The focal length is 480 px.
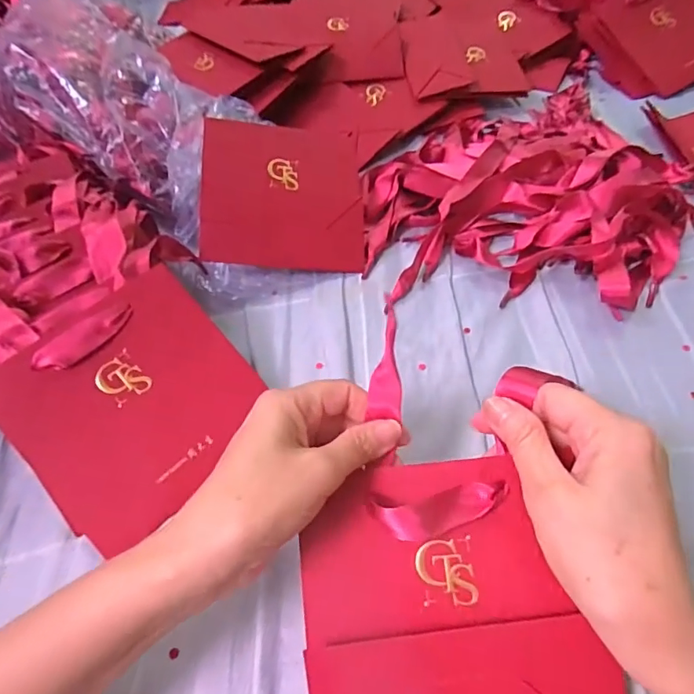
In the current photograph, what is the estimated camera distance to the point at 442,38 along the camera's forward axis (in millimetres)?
552

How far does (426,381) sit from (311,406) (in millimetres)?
137

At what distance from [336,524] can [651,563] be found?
13.3 cm

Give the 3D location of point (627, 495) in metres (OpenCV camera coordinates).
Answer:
(0.106, 0.056, 0.180)

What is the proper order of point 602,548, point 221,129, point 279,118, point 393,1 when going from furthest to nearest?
point 393,1 > point 279,118 > point 221,129 > point 602,548

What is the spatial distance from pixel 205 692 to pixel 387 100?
0.562m

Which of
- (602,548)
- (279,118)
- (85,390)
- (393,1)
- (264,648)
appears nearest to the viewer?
(602,548)

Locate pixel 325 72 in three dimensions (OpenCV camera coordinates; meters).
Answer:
(-0.025, -0.313, 0.543)

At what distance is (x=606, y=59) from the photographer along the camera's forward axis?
592 millimetres

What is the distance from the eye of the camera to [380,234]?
431 mm

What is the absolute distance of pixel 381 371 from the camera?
253mm

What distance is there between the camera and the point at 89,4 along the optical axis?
20.25 inches

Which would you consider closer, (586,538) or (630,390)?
(586,538)

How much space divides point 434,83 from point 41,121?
409mm

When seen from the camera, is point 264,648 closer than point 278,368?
Yes

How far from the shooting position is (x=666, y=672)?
0.164 m

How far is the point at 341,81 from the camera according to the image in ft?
1.794

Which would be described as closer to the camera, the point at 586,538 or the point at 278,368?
the point at 586,538

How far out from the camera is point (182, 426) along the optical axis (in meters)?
0.314

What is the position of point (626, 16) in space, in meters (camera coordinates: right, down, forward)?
(0.334, -0.394, 0.568)

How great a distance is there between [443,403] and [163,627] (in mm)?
216

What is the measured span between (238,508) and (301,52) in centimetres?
52.0

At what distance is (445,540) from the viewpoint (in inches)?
9.02
